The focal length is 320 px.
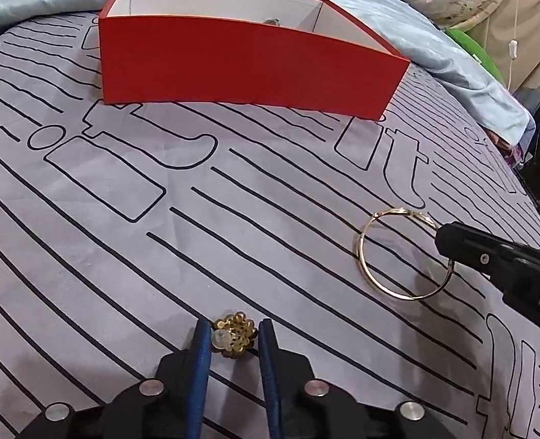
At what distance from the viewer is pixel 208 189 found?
6.56 inches

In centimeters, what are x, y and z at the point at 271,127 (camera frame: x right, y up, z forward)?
(0.2, 6.4, 21.2)

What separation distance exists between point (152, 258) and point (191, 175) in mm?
55

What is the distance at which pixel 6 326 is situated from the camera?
9.4 cm

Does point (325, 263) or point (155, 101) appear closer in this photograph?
point (325, 263)

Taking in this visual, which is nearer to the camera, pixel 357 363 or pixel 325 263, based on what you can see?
pixel 357 363

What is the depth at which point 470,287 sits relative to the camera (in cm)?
18.4

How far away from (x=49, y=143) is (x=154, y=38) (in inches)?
3.57

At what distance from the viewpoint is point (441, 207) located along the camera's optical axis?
223 millimetres

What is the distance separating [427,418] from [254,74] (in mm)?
211

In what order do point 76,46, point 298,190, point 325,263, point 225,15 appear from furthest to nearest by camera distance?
1. point 225,15
2. point 76,46
3. point 298,190
4. point 325,263

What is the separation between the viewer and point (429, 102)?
346 mm

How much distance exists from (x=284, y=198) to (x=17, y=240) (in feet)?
0.48

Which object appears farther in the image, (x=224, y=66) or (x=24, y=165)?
(x=224, y=66)

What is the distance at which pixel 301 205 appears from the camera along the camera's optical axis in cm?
17.9

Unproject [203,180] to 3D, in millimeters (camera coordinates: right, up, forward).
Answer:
(-36, 22, 169)

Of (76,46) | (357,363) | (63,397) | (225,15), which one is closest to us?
(63,397)

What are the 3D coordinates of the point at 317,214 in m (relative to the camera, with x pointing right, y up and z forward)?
(0.027, 0.003, 0.179)

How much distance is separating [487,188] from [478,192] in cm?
2.6

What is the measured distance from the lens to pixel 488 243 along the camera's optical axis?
134mm

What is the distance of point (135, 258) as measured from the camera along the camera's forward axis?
132mm

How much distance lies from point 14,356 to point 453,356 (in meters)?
0.23

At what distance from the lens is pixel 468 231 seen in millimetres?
149
